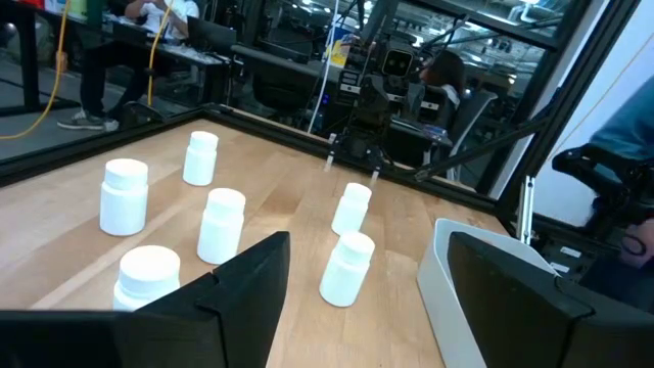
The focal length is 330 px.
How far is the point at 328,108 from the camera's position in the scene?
3.663 feet

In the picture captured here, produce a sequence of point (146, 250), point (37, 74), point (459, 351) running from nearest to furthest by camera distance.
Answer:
point (146, 250) < point (459, 351) < point (37, 74)

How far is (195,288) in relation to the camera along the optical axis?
0.219 ft

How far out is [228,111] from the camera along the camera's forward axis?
0.828 m

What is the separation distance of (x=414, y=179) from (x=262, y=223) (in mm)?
440

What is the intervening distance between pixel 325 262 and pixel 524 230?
49.1cm

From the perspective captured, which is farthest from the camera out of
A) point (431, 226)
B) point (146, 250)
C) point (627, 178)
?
point (627, 178)

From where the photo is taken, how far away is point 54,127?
2.441 m

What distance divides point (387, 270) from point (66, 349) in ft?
1.355

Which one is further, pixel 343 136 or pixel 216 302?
pixel 343 136

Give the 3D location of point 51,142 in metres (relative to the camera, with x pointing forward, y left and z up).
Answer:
(2.225, 1.895, 0.302)

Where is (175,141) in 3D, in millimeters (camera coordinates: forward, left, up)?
(598, 281, 82)

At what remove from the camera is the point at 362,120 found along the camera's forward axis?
72.7 cm

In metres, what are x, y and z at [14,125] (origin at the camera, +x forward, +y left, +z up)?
(2.308, 2.221, 0.435)

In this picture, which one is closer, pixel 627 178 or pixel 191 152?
pixel 191 152

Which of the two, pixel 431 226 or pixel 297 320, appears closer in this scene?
pixel 297 320

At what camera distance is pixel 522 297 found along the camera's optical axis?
0.224 feet

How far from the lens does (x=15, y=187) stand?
1.164 feet

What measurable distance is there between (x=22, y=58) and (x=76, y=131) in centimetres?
75.4

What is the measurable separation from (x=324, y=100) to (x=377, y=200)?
22.58 inches

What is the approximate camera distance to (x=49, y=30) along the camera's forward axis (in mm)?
2919

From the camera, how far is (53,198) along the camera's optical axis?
356 mm

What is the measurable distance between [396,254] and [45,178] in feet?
1.484
